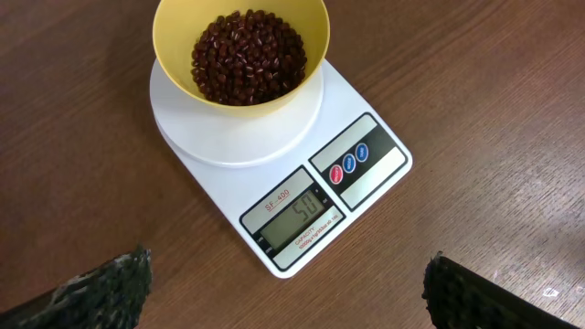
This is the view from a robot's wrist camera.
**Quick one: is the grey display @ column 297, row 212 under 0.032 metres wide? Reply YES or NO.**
YES.

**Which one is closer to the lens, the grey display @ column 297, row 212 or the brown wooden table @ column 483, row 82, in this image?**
The grey display.

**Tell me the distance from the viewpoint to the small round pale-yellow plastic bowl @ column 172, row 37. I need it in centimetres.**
Approximately 21.5 centimetres.

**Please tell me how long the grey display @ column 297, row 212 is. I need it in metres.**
Approximately 0.051 metres.

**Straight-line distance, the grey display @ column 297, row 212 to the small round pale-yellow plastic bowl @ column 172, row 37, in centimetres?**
Approximately 16.2 centimetres.

